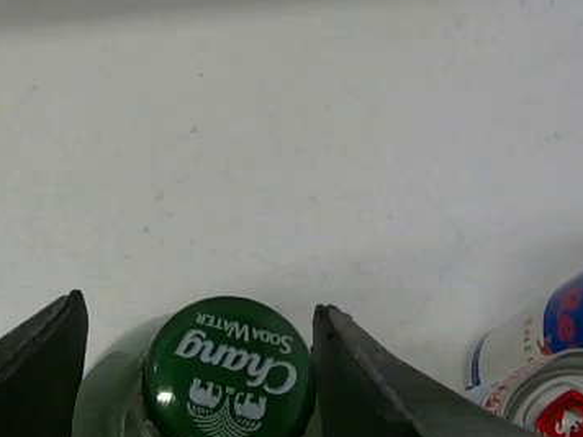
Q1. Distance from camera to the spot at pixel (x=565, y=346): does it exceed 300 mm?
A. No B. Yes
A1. A. No

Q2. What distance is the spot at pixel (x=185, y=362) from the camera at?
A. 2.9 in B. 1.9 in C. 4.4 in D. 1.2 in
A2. C. 4.4 in

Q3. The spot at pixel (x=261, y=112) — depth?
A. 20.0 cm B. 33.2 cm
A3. B. 33.2 cm

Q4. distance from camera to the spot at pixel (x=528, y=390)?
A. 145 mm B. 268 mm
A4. A. 145 mm

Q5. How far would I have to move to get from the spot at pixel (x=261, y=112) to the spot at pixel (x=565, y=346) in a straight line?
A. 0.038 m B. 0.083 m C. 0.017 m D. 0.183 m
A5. D. 0.183 m

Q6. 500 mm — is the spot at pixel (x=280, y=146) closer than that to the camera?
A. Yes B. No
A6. A. Yes

